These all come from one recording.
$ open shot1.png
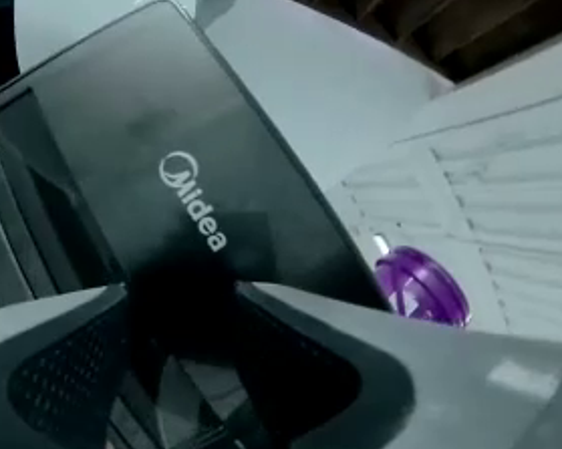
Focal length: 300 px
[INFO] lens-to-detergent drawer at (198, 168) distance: 0.11 metres
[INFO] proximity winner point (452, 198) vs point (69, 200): point (69, 200)
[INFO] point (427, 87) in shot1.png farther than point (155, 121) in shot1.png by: 1.72 metres
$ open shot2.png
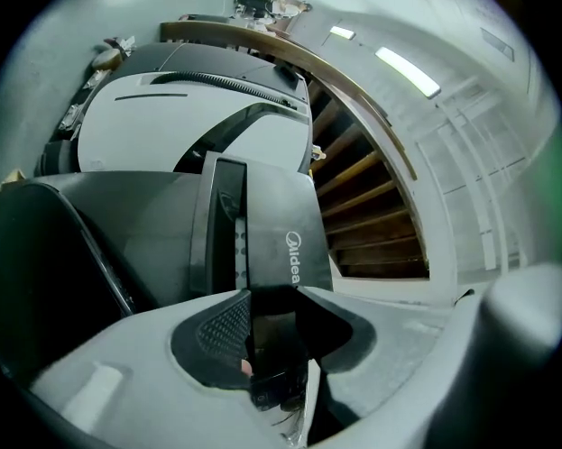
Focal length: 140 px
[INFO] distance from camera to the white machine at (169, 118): 0.24 metres
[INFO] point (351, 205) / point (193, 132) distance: 1.56 metres
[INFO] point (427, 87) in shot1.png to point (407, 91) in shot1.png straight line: 0.17 metres
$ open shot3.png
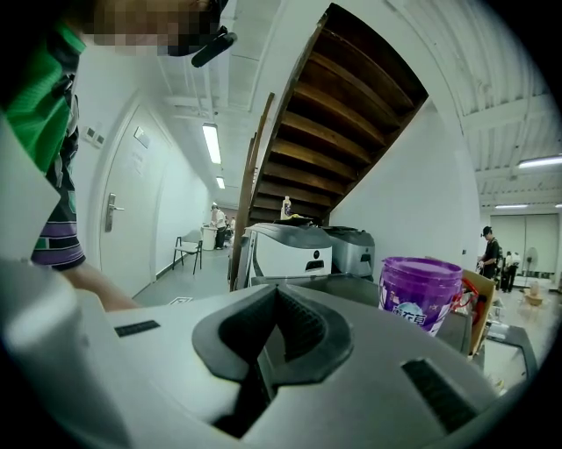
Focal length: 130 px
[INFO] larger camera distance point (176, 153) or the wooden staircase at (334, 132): point (176, 153)
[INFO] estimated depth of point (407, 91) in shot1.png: 1.80 metres
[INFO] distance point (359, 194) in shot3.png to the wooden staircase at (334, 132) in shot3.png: 0.88 metres
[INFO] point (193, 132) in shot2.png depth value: 0.28 metres
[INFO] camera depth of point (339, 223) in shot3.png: 1.94 metres
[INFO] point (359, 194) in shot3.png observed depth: 1.60 metres
